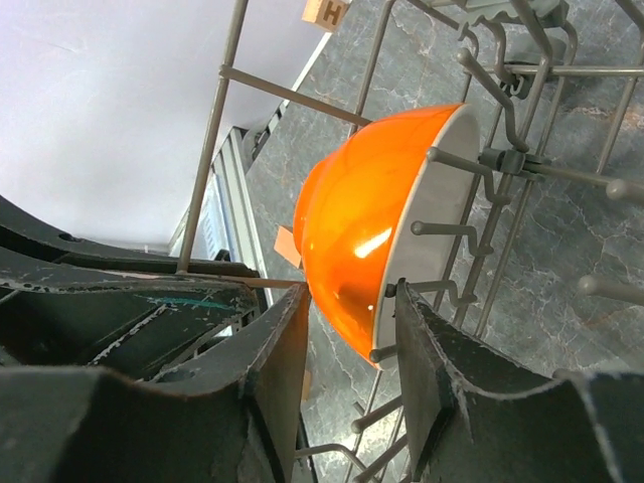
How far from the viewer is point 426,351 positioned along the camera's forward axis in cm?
8.7

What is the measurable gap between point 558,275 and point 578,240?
0.020 m

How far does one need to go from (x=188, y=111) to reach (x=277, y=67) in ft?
0.411

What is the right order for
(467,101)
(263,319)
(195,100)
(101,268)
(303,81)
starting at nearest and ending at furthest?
1. (263,319)
2. (101,268)
3. (467,101)
4. (303,81)
5. (195,100)

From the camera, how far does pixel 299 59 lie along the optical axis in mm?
529

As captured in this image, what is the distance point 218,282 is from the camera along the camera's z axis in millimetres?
189

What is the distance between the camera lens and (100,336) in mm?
184

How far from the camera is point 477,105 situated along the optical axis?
0.887 ft

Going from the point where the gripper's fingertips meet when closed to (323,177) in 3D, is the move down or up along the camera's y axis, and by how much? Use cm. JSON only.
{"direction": "up", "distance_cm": 4.2}

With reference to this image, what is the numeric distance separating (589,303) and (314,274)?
0.141 metres

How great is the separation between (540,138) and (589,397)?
226 mm

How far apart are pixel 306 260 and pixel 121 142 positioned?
49.5cm

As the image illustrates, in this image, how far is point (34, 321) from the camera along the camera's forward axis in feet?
0.573

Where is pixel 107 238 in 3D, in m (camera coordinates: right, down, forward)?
(-0.341, -0.004, 0.720)

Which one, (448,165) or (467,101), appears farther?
(467,101)

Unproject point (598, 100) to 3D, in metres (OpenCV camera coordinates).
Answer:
(0.140, -0.072, 0.209)

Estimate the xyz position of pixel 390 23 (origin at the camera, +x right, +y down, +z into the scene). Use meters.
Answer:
(0.056, -0.177, 0.349)

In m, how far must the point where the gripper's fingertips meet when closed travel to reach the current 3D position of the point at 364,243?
0.020

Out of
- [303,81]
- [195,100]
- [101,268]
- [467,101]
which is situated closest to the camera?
[101,268]

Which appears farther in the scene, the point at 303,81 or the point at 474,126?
the point at 303,81

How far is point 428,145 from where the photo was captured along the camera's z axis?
0.139 m

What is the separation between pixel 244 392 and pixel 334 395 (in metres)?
0.309

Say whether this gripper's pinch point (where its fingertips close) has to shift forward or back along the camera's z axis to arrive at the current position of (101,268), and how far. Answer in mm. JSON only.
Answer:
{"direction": "forward", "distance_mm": 40}

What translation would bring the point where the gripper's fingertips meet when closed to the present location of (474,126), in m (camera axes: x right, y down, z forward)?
(0.047, -0.060, 0.010)

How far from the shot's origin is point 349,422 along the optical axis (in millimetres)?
339

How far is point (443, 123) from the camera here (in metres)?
0.142

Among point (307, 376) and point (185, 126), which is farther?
point (185, 126)
